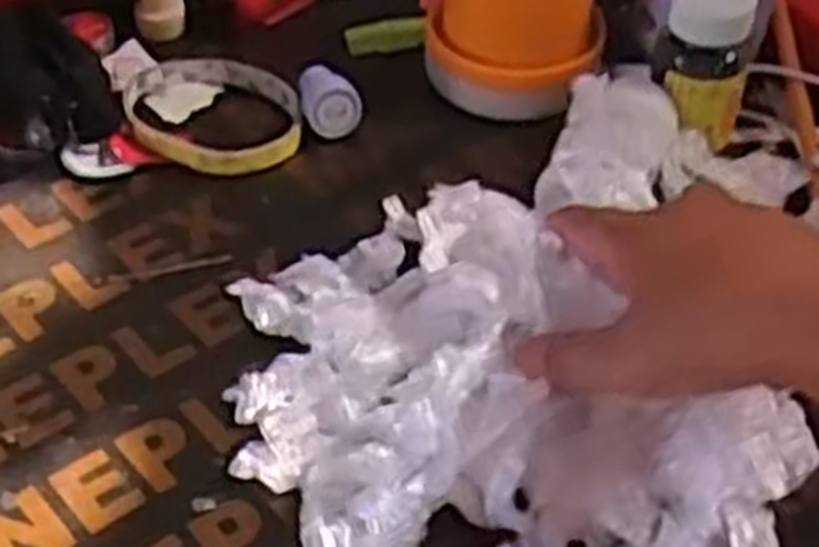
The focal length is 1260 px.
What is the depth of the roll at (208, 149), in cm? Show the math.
Endpoints: (125, 117), (302, 117)
Physical size ≈ 8.5 cm
Size in pixels = 302 - 125 = 177 px
Distance = focal length × physical size / size in pixels = 1260 × 8.5 / 177 = 60.5 cm
